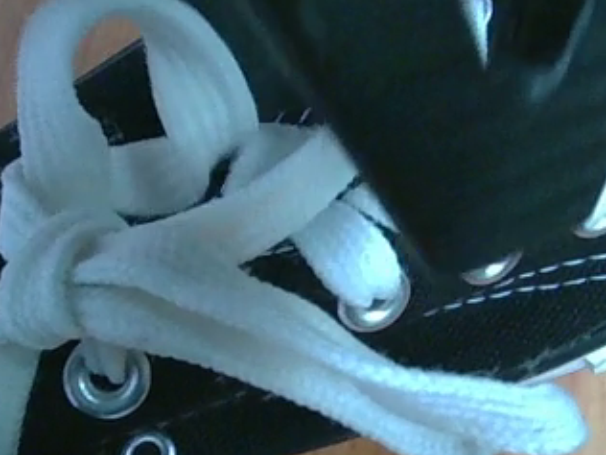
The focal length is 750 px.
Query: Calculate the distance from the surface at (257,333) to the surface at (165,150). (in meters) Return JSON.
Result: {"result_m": 0.025}
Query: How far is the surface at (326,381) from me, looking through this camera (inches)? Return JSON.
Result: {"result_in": 3.5}
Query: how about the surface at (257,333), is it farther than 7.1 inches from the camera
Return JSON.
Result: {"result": false}
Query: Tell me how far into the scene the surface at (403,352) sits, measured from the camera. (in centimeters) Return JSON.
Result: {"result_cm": 9.5}
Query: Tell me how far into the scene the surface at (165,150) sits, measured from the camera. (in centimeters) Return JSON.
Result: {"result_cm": 9.3}
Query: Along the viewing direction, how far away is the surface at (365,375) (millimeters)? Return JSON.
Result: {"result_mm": 89}
